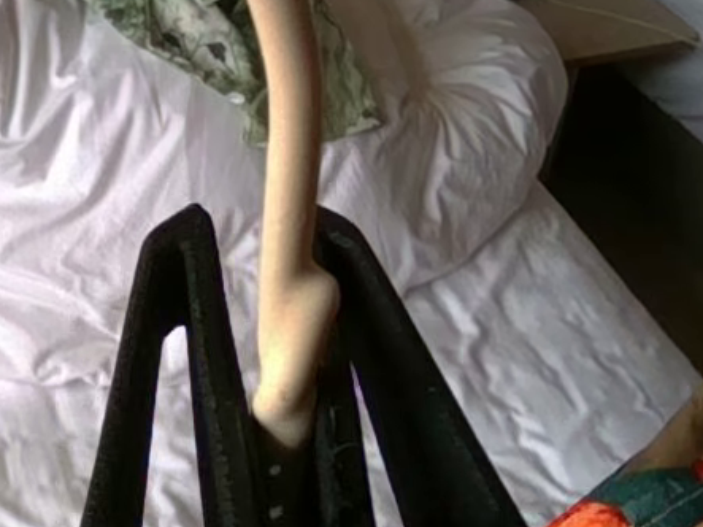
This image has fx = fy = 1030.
Of the surface at <146, 88> and the nightstand at pixel <572, 2>, the camera is farther from the nightstand at pixel <572, 2>.
From the lens, the surface at <419, 54> is about 1.343 m away.
For the surface at <448, 348> versus the surface at <699, 45>, closer to the camera is the surface at <448, 348>.
The surface at <53, 429> lies at roughly 0.987 m from the camera.
Depth-wise, of the surface at <521, 110> and the surface at <595, 457>, the nearer is the surface at <595, 457>.
